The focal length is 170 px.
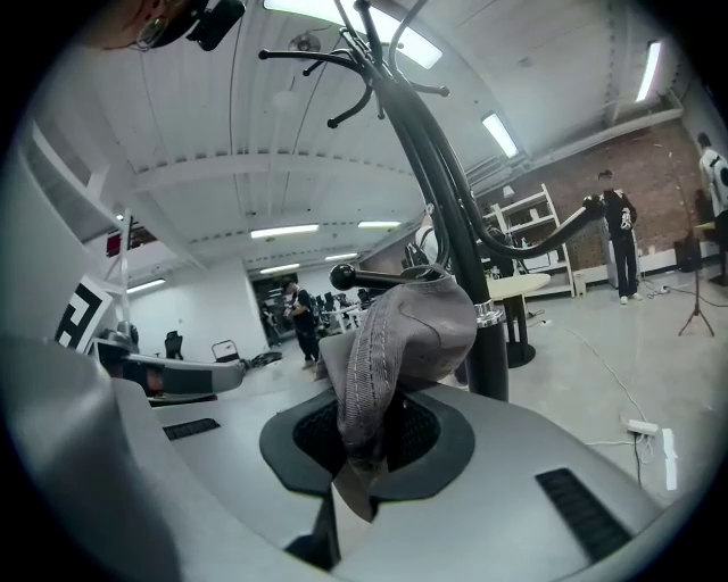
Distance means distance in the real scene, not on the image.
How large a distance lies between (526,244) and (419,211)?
2819 millimetres

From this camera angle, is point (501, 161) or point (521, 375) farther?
point (501, 161)

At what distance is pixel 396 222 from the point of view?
4.094m

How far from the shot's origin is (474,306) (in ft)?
0.525

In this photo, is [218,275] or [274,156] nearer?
[274,156]

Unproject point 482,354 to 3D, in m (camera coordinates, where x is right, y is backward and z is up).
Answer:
(0.120, -0.157, -0.069)

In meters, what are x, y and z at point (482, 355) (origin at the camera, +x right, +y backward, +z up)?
(0.121, -0.158, -0.070)

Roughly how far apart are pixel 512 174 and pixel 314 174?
12.385 ft

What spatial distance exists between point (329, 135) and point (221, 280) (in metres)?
4.137

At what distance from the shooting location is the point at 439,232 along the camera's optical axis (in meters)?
0.160

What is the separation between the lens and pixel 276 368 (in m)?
3.148

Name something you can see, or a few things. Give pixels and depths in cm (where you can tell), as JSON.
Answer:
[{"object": "cap", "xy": [398, 335]}, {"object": "ball knob", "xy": [345, 275], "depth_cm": 13.1}]

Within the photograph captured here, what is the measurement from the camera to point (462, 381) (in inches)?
48.49

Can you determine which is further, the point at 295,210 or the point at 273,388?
the point at 295,210

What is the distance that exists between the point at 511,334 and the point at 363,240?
4587mm

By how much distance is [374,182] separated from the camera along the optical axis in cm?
278.2

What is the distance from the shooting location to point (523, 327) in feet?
3.746

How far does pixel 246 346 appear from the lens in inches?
150.19
